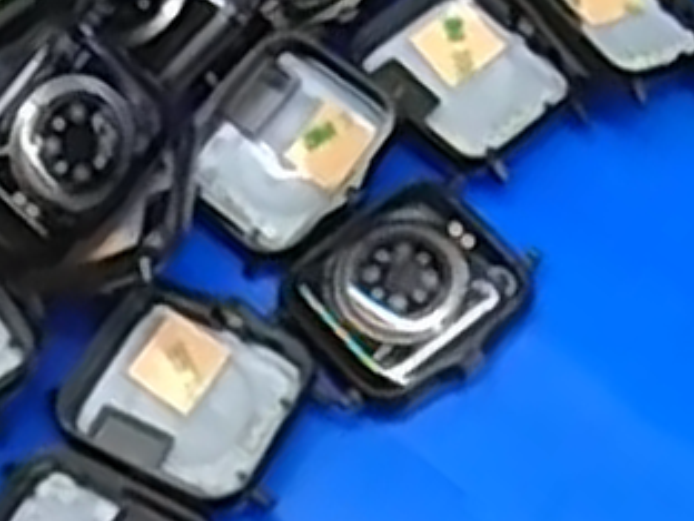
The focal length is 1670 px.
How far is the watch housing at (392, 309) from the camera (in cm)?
32.7
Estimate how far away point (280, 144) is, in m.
0.339
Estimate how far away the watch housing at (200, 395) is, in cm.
32.0
